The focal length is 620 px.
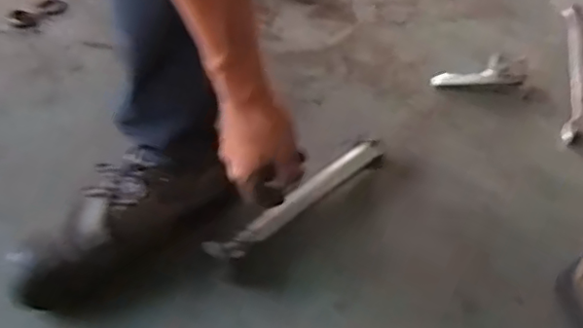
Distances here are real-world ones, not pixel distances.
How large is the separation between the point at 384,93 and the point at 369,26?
0.598 feet

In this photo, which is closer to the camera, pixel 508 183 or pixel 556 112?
pixel 508 183

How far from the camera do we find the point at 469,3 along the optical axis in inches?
46.59

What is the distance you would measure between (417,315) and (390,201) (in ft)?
0.504

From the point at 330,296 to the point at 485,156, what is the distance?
0.328 meters

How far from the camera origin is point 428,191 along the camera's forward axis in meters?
0.816

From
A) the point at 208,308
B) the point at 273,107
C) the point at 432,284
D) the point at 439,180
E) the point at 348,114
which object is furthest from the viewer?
the point at 348,114

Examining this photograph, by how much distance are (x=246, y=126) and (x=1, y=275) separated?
1.181 ft

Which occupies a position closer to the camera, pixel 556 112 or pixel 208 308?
pixel 208 308

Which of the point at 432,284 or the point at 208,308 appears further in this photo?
the point at 432,284

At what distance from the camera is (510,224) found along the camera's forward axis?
79.8 centimetres

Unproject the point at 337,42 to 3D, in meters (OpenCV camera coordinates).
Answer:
(0.077, -0.205, 1.034)

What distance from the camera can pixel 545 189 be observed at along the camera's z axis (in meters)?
0.845

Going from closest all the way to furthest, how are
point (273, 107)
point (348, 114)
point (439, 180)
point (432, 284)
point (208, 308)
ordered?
1. point (273, 107)
2. point (208, 308)
3. point (432, 284)
4. point (439, 180)
5. point (348, 114)

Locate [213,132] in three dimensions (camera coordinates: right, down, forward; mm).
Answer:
(-90, -36, 714)

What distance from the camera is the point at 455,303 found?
0.712m

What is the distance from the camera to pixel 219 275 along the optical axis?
26.47 inches

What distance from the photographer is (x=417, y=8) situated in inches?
44.58

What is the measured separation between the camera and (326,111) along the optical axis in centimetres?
91.9

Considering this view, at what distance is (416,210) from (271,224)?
191 mm

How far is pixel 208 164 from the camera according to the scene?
0.727 meters

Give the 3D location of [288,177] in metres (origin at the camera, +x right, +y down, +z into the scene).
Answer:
(-0.003, 0.012, 0.573)
